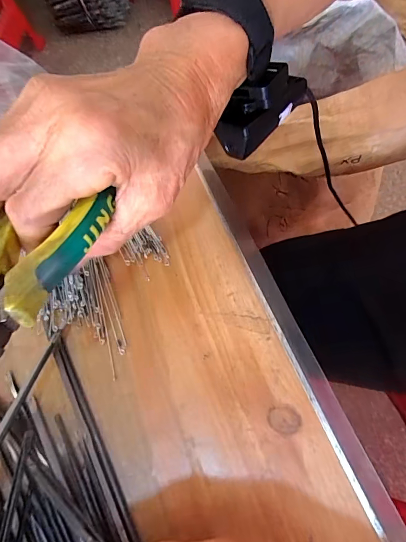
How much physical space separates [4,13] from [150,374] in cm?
152.1

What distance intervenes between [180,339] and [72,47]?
1538mm

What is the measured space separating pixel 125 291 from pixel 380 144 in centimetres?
32.9

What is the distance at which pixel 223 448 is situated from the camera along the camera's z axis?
0.231 metres

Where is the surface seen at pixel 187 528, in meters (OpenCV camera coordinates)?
(-0.009, 0.148, 0.216)

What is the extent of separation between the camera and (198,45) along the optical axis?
178mm

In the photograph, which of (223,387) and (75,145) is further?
(223,387)

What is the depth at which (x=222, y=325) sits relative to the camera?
258 millimetres

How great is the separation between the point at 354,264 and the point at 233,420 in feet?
0.765

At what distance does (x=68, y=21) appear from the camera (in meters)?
1.263

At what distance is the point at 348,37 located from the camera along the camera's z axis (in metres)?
0.489

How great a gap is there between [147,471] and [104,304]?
0.365ft

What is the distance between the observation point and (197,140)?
175 millimetres

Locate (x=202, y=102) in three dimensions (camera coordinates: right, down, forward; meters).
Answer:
(0.000, -0.085, 0.173)

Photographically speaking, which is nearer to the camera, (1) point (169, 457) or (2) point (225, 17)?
(2) point (225, 17)

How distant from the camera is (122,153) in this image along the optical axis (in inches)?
5.66

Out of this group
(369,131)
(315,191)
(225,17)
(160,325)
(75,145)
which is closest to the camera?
(75,145)

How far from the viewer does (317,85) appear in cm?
60.9

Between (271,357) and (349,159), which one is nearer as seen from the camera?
(271,357)

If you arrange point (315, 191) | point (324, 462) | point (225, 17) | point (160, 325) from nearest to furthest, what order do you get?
point (225, 17) < point (324, 462) < point (160, 325) < point (315, 191)

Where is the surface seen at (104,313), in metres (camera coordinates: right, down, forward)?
(-0.071, 0.030, 0.264)

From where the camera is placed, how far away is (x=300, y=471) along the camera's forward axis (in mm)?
223

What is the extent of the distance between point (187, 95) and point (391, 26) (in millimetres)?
419
